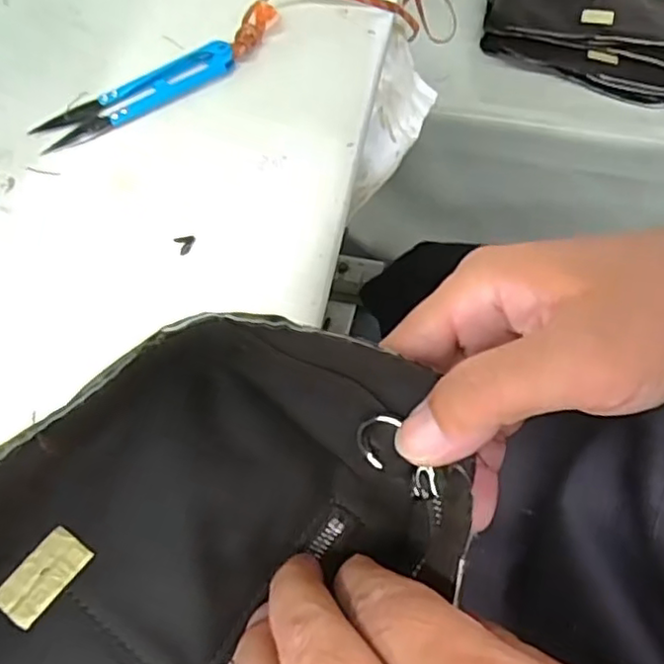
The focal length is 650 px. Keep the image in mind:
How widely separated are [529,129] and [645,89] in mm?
114

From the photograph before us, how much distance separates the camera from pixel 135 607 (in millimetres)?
202

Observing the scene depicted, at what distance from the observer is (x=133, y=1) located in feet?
1.165

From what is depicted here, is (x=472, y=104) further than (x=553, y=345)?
Yes

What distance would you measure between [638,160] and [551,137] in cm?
8.6

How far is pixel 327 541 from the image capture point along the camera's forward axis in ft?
0.761

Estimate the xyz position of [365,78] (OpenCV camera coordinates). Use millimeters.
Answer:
(17, -129, 334)

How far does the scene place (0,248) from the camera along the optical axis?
0.281 meters

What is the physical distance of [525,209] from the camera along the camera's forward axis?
72.1cm

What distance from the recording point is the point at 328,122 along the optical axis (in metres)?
0.316

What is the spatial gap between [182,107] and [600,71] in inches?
18.48

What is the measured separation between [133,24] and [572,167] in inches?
18.17

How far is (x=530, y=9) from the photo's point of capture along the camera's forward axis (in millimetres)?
632

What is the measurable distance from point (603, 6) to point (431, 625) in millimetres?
656

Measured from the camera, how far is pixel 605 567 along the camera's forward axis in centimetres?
35.9

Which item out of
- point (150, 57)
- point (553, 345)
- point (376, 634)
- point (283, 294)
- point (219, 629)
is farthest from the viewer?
point (150, 57)

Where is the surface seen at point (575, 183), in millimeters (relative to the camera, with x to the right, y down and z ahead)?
(250, -153, 672)

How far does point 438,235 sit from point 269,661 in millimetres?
656

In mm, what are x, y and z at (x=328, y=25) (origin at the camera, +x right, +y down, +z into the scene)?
(-2, -162, 346)

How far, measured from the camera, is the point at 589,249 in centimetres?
20.8

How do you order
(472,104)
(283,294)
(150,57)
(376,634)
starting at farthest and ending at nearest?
(472,104), (150,57), (283,294), (376,634)

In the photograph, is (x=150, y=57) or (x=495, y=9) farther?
(x=495, y=9)
